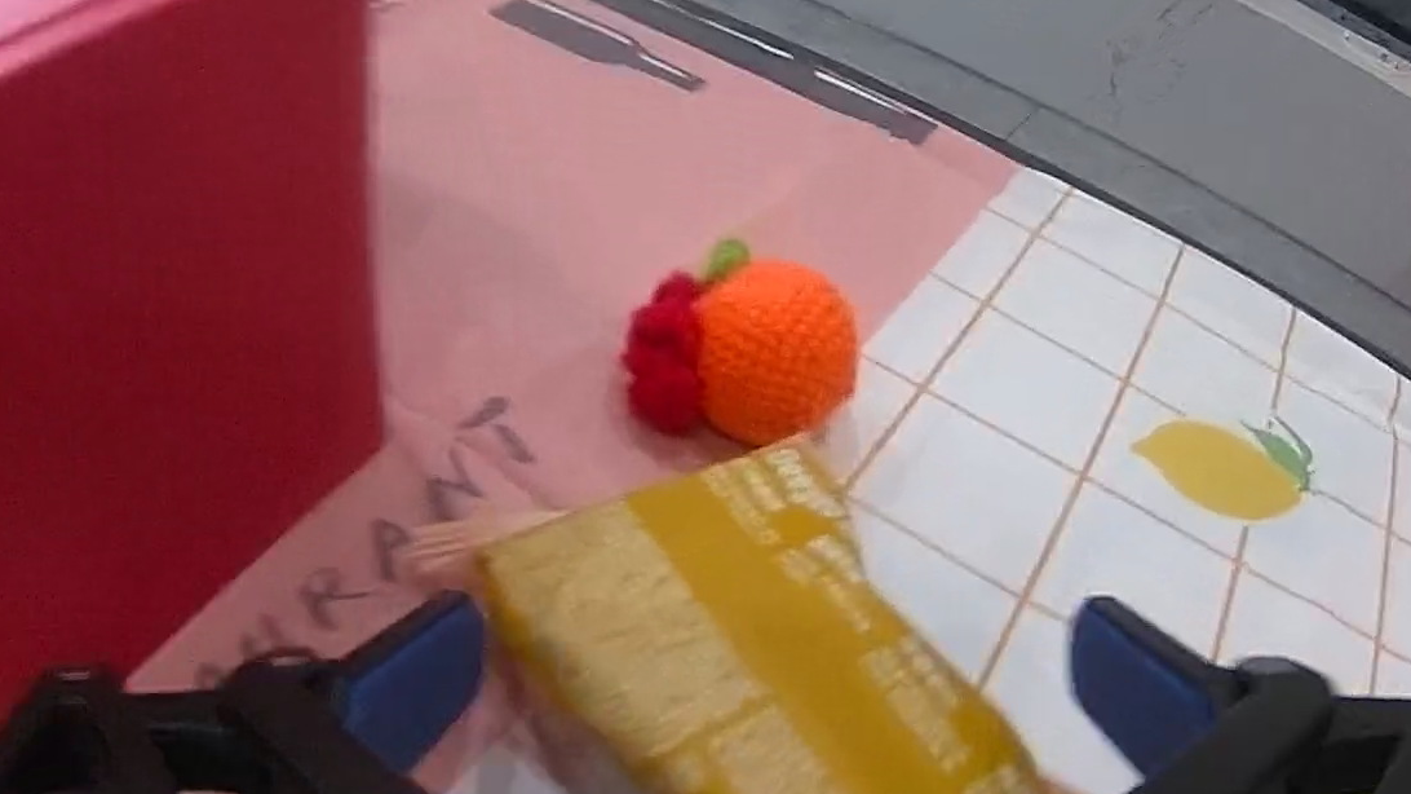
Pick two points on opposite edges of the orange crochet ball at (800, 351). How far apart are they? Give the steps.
Physical span ≈ 3.6 cm
Endpoints: (699, 356), (857, 349)
Span in pixels = sqrt((857 - 699)^2 + (356 - 349)^2) = 158 px
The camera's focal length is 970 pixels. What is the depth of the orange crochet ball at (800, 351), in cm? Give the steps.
Distance from the camera = focal length * physical span / span in pixels = 970 * 3.6 / 158 = 22.1 cm
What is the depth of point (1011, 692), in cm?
18.9
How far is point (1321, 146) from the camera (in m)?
1.245
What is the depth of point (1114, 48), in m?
1.347
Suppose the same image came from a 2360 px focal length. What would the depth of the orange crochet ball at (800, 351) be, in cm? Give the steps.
Distance from the camera = focal length * physical span / span in pixels = 2360 * 3.6 / 158 = 53.8 cm
